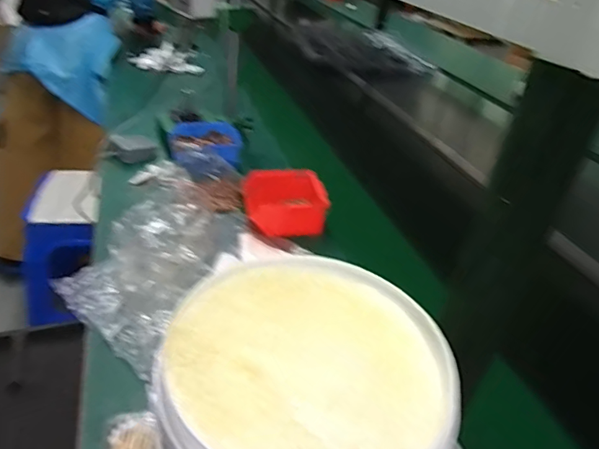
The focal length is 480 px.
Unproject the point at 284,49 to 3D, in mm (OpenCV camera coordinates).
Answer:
(-59, -693, 1870)

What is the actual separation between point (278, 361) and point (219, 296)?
0.082 metres

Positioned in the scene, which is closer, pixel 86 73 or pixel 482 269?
pixel 482 269

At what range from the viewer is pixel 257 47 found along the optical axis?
186.2cm

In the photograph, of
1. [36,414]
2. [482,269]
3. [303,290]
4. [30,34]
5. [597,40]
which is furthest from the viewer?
[30,34]

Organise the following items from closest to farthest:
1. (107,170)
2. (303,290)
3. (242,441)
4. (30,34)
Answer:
(242,441) < (303,290) < (107,170) < (30,34)

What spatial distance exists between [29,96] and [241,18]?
1.013 m

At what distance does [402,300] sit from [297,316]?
98 millimetres

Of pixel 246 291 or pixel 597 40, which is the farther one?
pixel 246 291

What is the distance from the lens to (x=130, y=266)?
692 mm

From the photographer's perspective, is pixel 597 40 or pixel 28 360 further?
pixel 28 360

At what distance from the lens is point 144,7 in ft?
6.385

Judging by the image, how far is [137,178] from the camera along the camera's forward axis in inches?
36.83

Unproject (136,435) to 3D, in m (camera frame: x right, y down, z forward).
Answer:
(-0.168, 0.217, 0.500)

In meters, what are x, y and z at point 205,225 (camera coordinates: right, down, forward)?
(-0.154, 0.002, 0.780)

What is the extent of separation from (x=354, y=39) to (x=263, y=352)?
2132 mm

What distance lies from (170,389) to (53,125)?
64.27 inches

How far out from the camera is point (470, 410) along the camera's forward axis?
24.15 inches

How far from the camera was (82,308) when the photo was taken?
25.32 inches

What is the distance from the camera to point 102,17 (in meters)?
1.578

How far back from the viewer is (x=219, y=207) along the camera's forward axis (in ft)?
2.903

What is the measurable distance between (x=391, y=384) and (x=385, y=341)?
0.142 feet

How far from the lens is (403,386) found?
38.7cm
